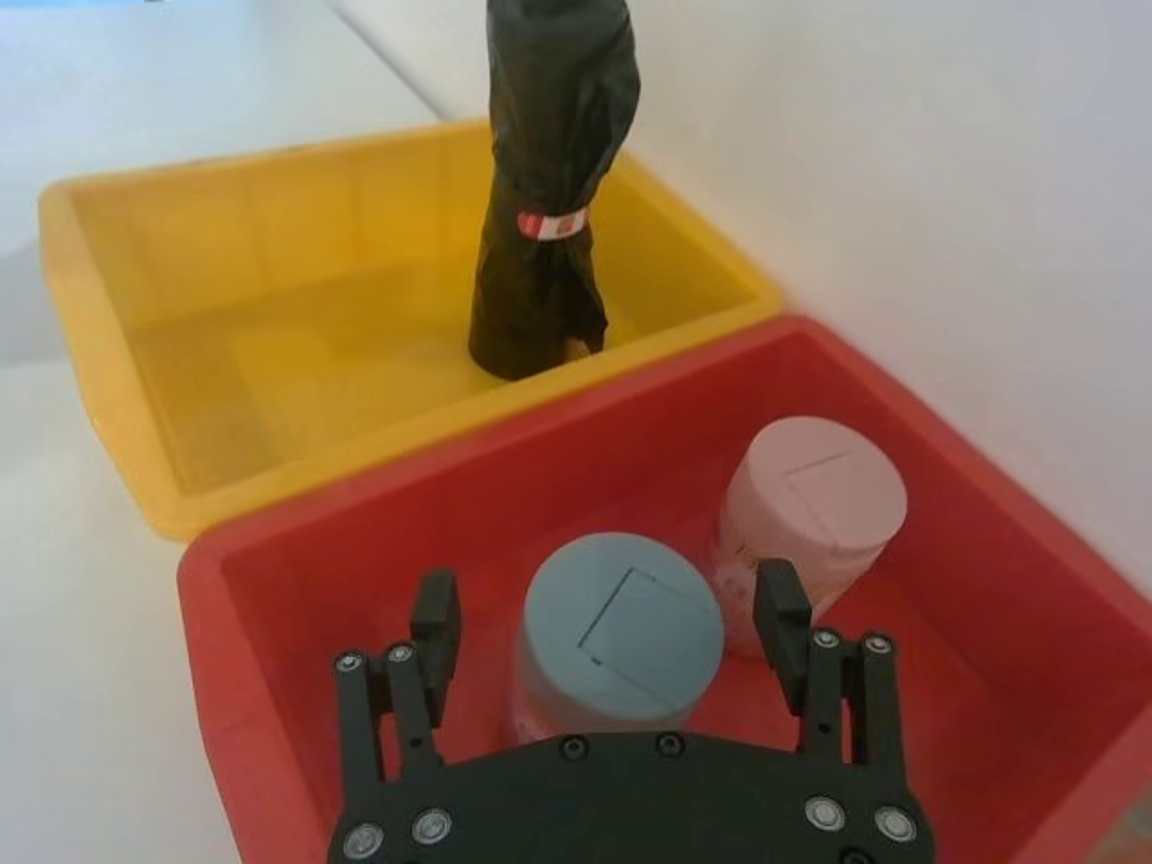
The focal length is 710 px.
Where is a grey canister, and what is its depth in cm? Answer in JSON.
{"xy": [621, 634], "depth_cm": 16.6}
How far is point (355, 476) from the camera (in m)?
0.20
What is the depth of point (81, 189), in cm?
26.6
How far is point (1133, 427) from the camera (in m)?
0.21
